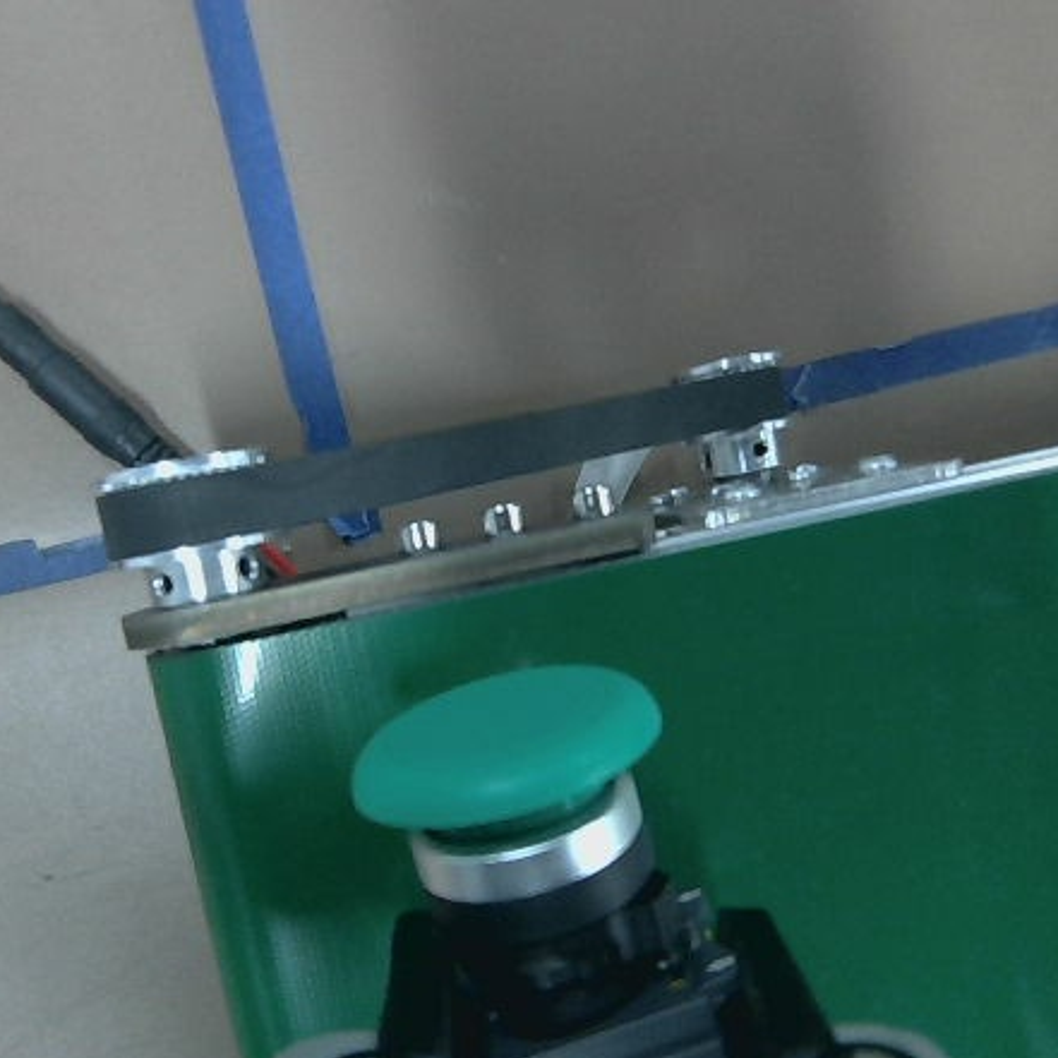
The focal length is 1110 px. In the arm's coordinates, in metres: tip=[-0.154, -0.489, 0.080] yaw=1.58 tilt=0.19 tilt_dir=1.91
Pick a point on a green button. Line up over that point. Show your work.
Green button: at (514, 744)
Going straight down, the gripper lands at: (485, 818)
Gap right in the image ≈ -0.013 m (measured parallel to the ground, though from here the point appears right of the landing spot)
Gap up in the image ≈ 0.038 m
Image right, in the arm's axes = (cos(yaw), sin(yaw)) = (cos(1.58), sin(1.58)) = (-0.009, 1.000)
Image up, in the arm's axes = (-sin(yaw), cos(yaw)) = (-1.000, -0.009)
Move = gap right * image right + gap up * image up = -0.013 * (-0.009, 1.000) + 0.038 * (-1.000, -0.009) = (-0.038, -0.013) m
Goal = tip + move = (-0.154, -0.489) + (-0.038, -0.013) = (-0.192, -0.502) m
Length of the move = sqrt((-0.038)^2 + (-0.013)^2) = 0.040 m
Already lined up (within 0.02 m)? 0.040 >= 0.02, so no
